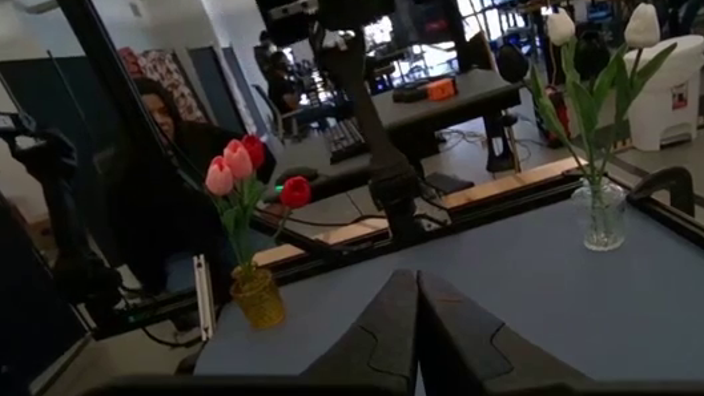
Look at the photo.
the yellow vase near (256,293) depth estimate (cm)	67
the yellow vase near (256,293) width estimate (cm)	6
